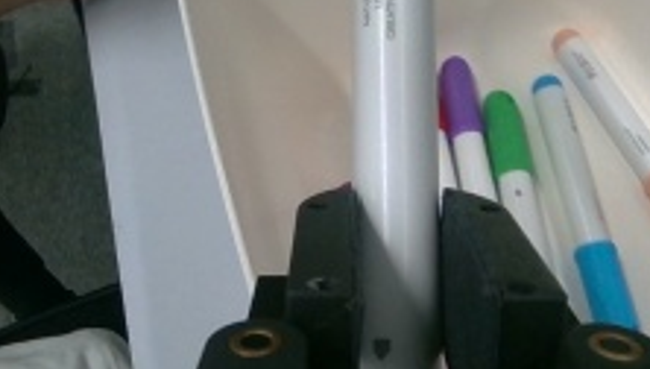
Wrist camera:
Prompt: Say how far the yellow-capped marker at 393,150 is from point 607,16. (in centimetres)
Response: 24.4cm

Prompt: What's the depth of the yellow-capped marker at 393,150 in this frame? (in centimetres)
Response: 10.6cm

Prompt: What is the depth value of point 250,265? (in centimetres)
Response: 15.1cm

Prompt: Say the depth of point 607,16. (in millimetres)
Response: 302mm

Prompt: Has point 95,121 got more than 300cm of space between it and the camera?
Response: no

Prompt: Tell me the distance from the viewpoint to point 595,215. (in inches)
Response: 10.5in

